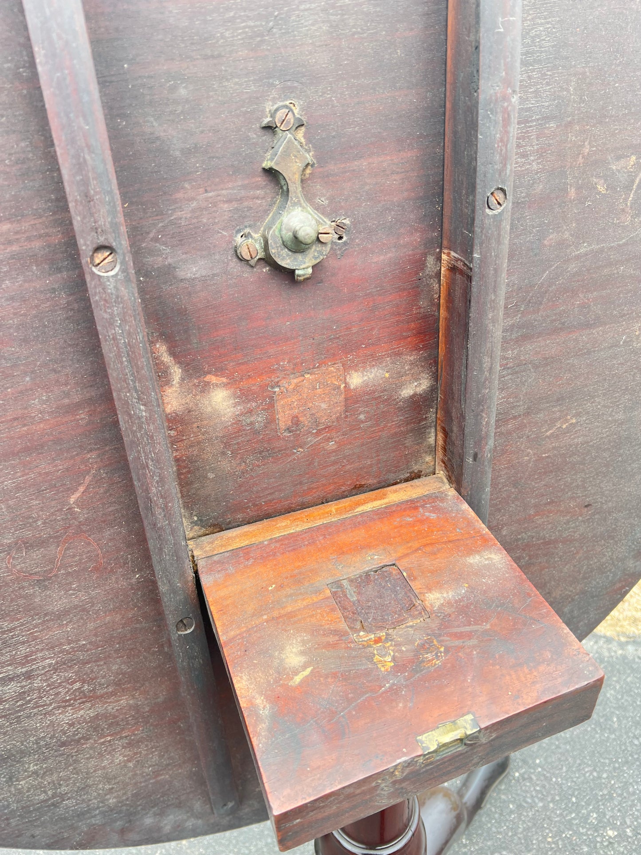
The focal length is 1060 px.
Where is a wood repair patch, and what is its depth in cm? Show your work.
Position in the image: (377, 600)
Edges: (332, 595), (422, 604)
Apparent size = sqrt((422 - 332)**2 + (604 - 595)**2) = 90 px
True size ~ 5.8 cm
Depth = focal length * true size / apparent size = 1060 * 5.8 / 90 = 68.3 cm
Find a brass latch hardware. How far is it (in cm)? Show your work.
Position in the image: (291, 209)
Edges: (286, 103), (296, 281)
Apparent size = sqrt((296 - 286)**2 + (281 - 103)**2) = 178 px
True size ~ 10.8 cm
Depth = focal length * true size / apparent size = 1060 * 10.8 / 178 = 64.3 cm
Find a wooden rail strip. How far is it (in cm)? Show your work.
Position in the image: (314, 516)
Edges: (191, 550), (442, 480)
Apparent size = sqrt((442 - 191)**2 + (550 - 480)**2) = 261 px
True size ~ 18.2 cm
Depth = focal length * true size / apparent size = 1060 * 18.2 / 261 = 73.9 cm
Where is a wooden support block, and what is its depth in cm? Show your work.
Position in the image: (384, 651)
Edges: (220, 640), (599, 671)
Apparent size = sqrt((599 - 220)**2 + (671 - 640)**2) = 380 px
True size ~ 23.1 cm
Depth = focal length * true size / apparent size = 1060 * 23.1 / 380 = 64.4 cm
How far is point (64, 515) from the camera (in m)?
0.677
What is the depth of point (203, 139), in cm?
61.0
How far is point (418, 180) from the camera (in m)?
0.672
